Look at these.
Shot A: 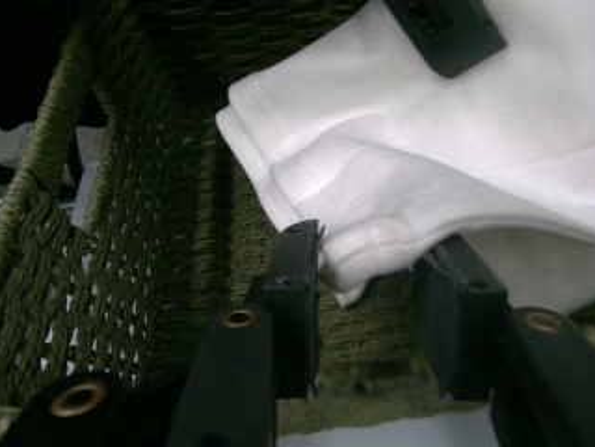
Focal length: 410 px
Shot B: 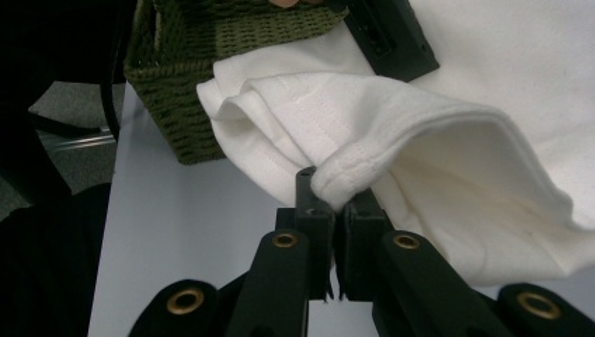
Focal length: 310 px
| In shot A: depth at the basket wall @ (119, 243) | 0.219 m |
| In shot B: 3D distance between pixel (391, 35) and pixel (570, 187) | 0.089 m |
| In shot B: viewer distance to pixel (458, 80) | 0.111 m |
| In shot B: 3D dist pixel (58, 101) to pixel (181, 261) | 1.461 m |
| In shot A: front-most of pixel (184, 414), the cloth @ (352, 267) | pixel (184, 414) |
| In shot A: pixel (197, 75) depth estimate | 0.316 m |
